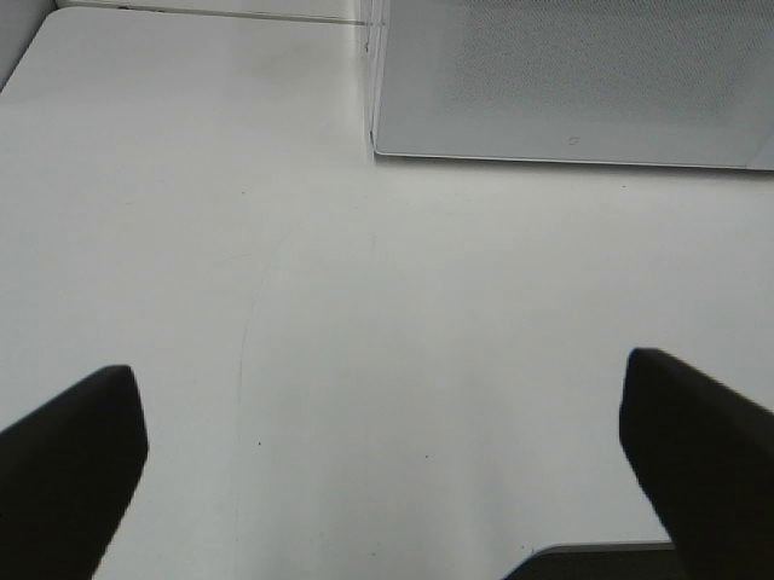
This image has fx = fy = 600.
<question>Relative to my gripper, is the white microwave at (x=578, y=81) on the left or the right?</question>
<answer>right</answer>
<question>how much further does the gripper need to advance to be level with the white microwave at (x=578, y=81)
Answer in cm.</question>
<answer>40.8 cm</answer>
